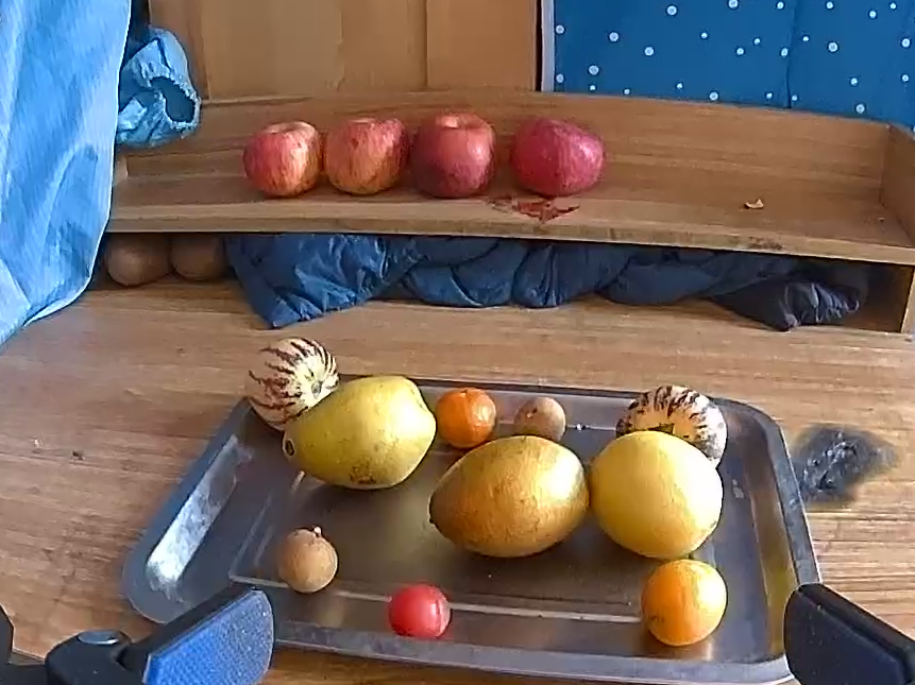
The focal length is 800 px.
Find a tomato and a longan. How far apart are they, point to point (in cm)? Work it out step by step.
Tomato: at (419, 609), depth ≈ 30.2 cm
Longan: at (307, 558), depth ≈ 32.0 cm
Offset across the image ≈ 5.2 cm
Depth offset = 32.0 - 30.2 = 1.8 cm
Straight-line distance = sqrt(offset across the image^2 + depth offset^2) = sqrt(5.2^2 + 1.8^2) = 5.5 cm
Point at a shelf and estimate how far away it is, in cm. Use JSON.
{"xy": [732, 210], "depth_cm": 55.8}
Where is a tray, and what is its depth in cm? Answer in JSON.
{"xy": [180, 561], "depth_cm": 33.9}
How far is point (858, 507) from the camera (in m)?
0.378
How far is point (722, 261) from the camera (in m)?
0.554
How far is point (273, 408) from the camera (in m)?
0.408
